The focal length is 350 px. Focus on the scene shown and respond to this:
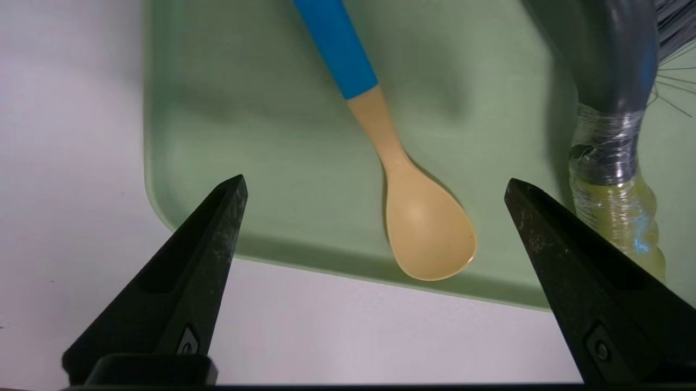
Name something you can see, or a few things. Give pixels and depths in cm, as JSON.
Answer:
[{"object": "spoon", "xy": [424, 228], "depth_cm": 17.4}]

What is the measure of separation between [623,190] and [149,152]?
0.637 ft

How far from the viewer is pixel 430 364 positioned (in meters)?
0.241

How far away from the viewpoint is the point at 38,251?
0.585 feet

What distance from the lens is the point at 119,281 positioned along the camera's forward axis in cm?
19.1

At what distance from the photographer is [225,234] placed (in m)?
0.101

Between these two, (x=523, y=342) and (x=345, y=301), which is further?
(x=523, y=342)

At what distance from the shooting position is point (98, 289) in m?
0.193

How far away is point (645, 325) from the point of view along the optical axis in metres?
0.067

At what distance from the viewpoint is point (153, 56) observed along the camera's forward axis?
13.3 centimetres

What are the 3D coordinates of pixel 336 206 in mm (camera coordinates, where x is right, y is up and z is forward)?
(-5, -4, 171)

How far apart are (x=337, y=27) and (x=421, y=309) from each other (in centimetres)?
16.4

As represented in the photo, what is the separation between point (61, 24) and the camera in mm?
128

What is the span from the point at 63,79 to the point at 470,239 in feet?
0.625

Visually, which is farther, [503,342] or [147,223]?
[503,342]

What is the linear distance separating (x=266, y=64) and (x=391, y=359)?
19.9cm

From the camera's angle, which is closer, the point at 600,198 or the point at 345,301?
the point at 600,198

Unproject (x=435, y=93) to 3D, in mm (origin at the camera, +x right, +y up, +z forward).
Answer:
(37, 43, 145)
